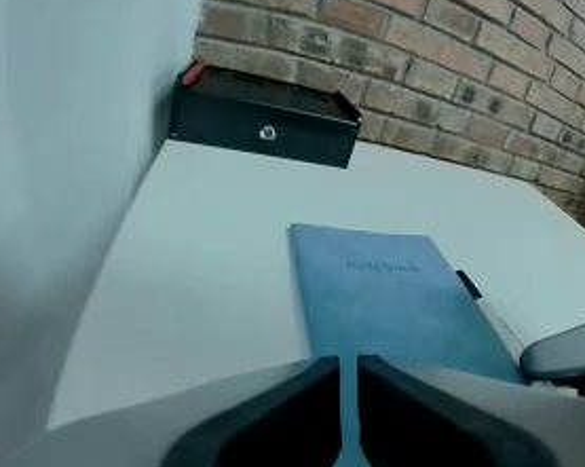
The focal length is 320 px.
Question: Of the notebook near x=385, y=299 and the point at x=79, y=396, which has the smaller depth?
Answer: The point at x=79, y=396

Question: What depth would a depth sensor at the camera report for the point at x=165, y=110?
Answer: 418 mm

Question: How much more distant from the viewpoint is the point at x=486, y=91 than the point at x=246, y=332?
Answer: 330 mm

